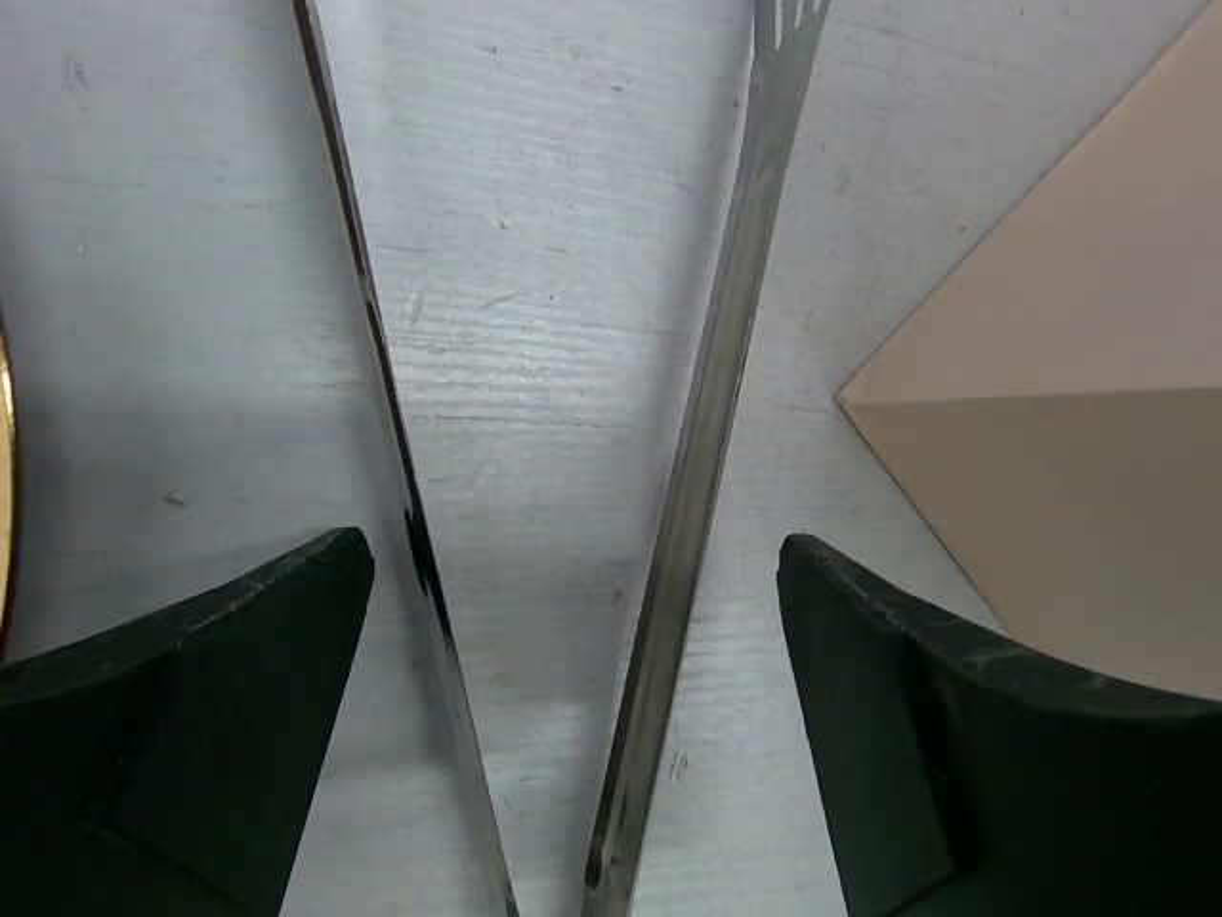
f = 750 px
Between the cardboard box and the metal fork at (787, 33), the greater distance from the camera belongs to the metal fork.
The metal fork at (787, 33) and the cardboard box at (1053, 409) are 11.1 centimeters apart.
